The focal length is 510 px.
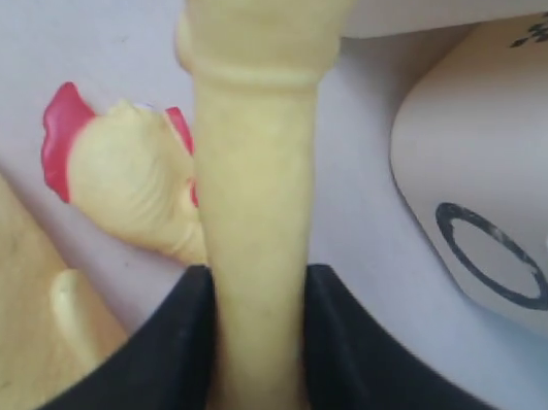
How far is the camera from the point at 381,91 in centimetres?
26.9

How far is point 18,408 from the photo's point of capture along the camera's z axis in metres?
0.154

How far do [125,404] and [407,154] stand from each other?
0.704ft

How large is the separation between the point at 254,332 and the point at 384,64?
204 mm

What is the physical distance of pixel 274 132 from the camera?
0.082 meters

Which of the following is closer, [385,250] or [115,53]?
[115,53]

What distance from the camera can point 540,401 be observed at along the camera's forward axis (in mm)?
373

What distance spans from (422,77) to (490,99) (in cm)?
6.6

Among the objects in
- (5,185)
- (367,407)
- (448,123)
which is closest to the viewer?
(367,407)

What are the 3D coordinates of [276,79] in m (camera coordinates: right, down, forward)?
(0.000, -0.019, 0.078)

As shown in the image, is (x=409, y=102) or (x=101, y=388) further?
(x=409, y=102)

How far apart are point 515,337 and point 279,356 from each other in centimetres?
30.0

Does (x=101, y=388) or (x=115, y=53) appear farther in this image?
(x=115, y=53)

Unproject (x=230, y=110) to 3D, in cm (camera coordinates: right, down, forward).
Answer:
(-0.7, -1.5, 8.0)

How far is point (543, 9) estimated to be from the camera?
15.7 centimetres

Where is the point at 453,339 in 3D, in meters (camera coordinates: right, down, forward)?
(0.111, 0.083, 0.328)

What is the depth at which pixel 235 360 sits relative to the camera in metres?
0.105

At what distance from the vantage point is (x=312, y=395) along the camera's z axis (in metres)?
0.110

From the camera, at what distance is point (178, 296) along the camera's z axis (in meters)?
0.100

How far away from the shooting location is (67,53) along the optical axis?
0.200m

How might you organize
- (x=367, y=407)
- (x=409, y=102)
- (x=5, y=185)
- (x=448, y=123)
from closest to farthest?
(x=367, y=407), (x=5, y=185), (x=448, y=123), (x=409, y=102)

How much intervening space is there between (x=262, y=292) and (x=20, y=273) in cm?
9.4

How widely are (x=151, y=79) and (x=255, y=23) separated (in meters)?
0.157
